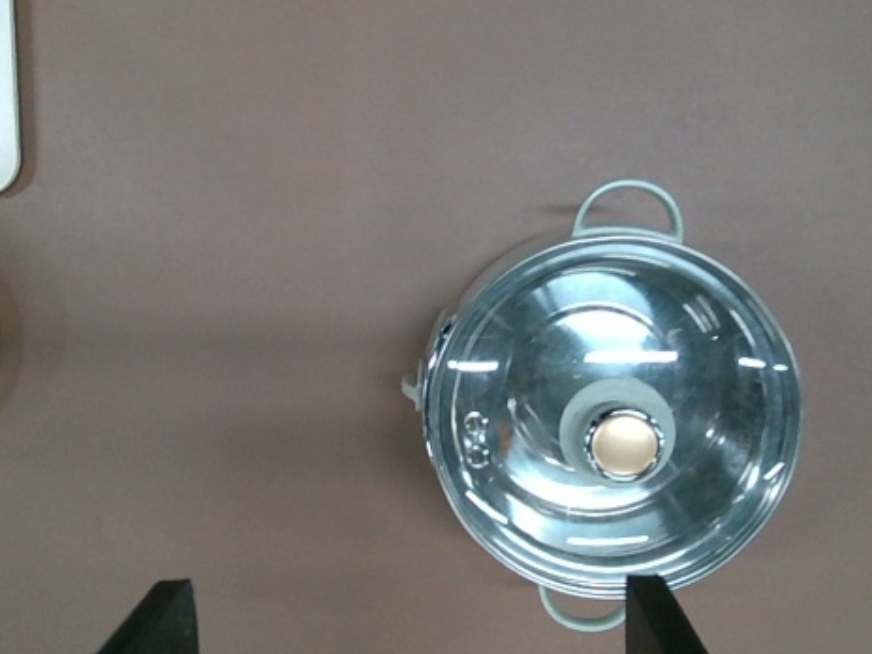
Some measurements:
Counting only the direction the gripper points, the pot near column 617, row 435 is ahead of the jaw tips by 26.9 cm.
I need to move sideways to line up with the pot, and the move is 10.8 cm right.
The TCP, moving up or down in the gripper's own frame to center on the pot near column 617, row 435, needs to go 3.8 cm down.
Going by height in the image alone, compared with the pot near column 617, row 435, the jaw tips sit lower.
